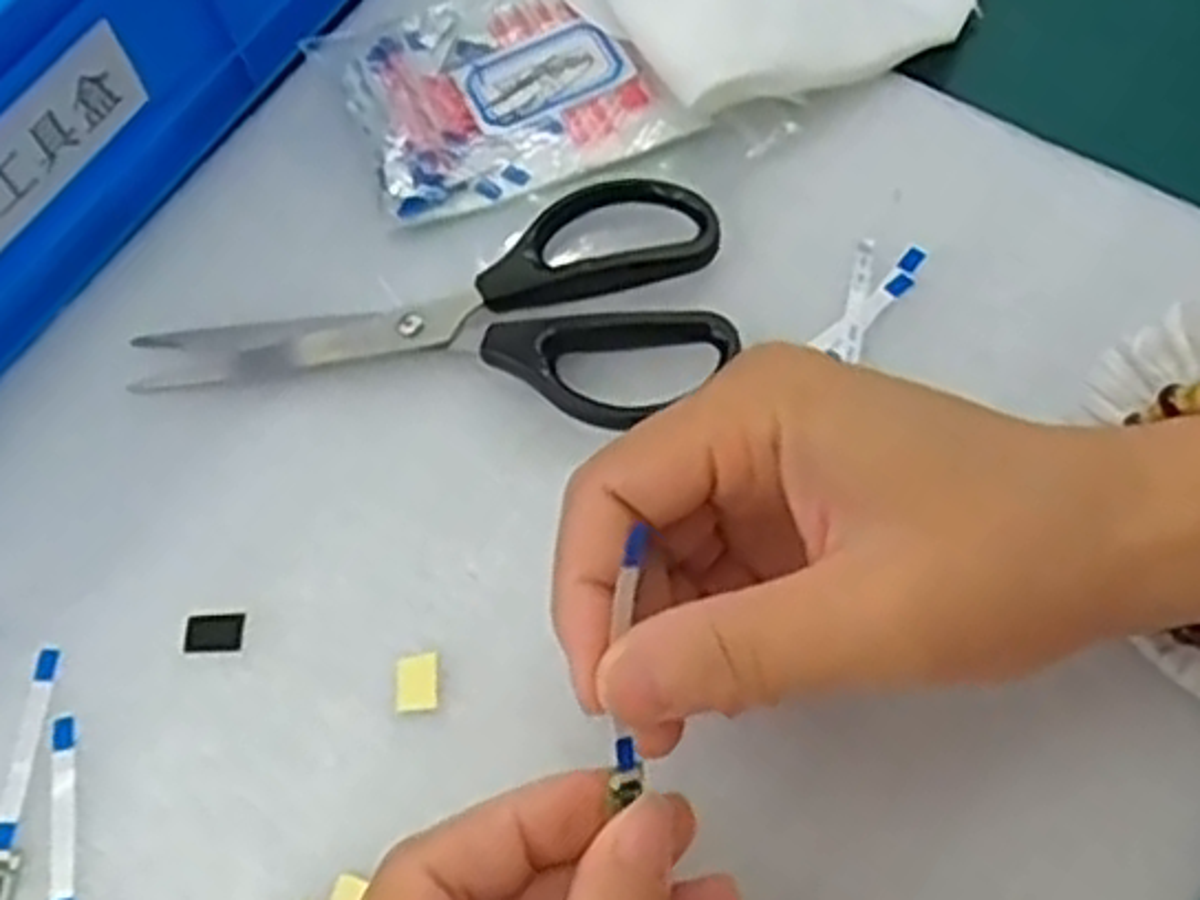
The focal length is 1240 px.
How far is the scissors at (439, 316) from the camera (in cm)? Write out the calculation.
Edge pixels: (138, 391), (705, 199)
True size parallel to the image plane ≈ 16.5 cm
Size in the image = √((705 − 138)² + (391 − 199)²) = 599 px
Depth = focal length × true size ÷ size in the image = 1240 × 16.5 ÷ 599 = 34.2 cm
